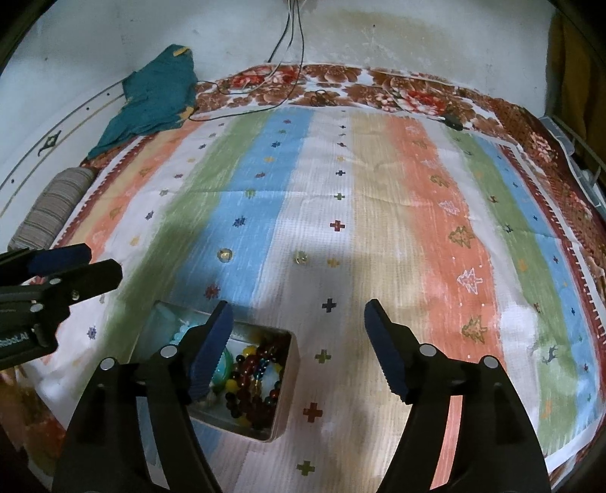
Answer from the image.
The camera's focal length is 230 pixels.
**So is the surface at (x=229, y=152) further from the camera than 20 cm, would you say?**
Yes

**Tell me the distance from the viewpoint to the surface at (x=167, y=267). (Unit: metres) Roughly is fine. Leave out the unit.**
0.29

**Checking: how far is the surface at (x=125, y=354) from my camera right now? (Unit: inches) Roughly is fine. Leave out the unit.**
8

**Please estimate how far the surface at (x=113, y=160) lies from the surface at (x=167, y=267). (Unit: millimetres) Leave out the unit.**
600

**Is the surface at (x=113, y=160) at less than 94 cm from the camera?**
Yes

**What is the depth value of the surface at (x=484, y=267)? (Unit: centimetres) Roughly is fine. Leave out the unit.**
25

